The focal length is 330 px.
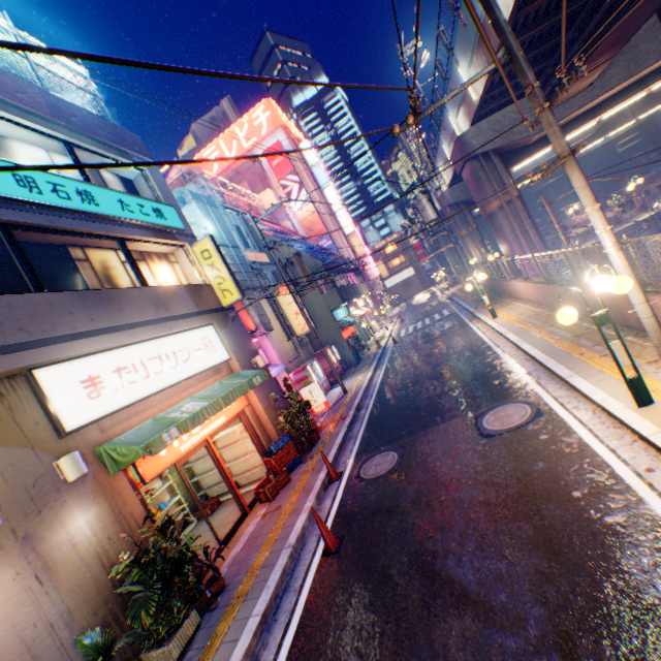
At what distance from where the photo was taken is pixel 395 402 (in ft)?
40.0

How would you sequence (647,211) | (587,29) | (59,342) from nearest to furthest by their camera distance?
(59,342), (587,29), (647,211)

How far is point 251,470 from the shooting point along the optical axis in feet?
35.4

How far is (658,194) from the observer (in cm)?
1919

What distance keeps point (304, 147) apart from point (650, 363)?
154 ft

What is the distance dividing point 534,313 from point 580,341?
474 cm

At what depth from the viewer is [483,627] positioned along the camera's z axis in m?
3.66

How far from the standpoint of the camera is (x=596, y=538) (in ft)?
13.0

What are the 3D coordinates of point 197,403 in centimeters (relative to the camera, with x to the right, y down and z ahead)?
(-335, 184, 835)

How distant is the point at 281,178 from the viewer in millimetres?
43312

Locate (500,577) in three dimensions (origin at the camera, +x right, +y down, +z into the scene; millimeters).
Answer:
(2102, 3061, 4090)

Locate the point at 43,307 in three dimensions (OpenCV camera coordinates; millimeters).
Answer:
(-5552, -450, 6402)

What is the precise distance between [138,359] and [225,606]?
5.38 metres

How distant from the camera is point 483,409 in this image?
8.29m

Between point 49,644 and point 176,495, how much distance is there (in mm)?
6187

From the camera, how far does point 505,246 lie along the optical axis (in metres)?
20.3

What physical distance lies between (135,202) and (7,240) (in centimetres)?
418

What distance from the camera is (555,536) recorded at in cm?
423

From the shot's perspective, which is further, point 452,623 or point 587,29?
point 587,29

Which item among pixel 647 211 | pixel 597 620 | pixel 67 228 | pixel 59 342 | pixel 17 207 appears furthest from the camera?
pixel 647 211

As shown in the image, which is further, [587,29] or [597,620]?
[587,29]

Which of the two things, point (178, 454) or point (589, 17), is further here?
point (589, 17)

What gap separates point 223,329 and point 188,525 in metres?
6.17
